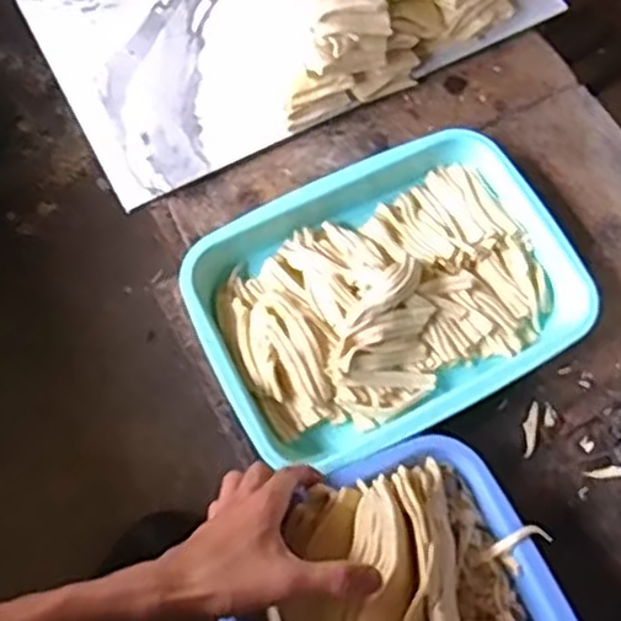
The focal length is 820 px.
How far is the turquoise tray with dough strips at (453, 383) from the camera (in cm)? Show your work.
Endpoints: (217, 381), (552, 214)
True span ≈ 31.6 cm
Apparent span = sqrt((552 - 217)^2 + (381 - 214)^2) = 374 px
Distance = focal length * true span / apparent span = 820 * 31.6 / 374 = 69.3 cm
